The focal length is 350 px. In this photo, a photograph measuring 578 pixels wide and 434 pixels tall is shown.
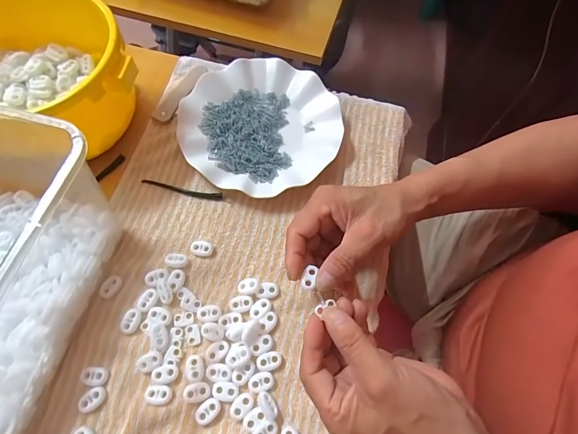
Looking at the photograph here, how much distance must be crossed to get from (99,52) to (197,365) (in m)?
0.36

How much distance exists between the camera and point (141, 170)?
0.39m

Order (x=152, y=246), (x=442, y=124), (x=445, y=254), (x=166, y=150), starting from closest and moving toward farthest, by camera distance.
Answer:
(x=152, y=246)
(x=166, y=150)
(x=445, y=254)
(x=442, y=124)

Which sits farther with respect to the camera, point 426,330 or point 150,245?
point 426,330

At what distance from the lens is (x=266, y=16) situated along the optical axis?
0.52 m

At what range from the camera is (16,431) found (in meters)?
0.26

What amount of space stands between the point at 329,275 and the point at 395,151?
0.20 metres

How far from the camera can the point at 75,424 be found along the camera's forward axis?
28.9 centimetres

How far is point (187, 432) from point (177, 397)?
2.8cm

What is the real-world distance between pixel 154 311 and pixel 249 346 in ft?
0.31

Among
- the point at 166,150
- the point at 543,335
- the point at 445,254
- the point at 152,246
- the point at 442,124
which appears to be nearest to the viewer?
the point at 543,335

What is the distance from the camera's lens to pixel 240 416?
11.50 inches

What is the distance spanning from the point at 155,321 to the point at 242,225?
123 mm

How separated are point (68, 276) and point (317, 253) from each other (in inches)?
8.59

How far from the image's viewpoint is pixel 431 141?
2.846ft

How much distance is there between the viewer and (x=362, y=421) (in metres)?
0.24

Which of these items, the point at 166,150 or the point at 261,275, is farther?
the point at 166,150

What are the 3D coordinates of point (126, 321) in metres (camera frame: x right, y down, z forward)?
(-0.148, 0.095, 0.318)

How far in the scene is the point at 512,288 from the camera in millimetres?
347

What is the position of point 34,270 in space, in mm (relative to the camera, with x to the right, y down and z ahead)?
(-227, 47, 310)

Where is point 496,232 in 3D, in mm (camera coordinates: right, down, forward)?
(253, 19, 426)

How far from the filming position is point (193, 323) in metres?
0.32

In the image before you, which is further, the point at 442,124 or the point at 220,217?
the point at 442,124
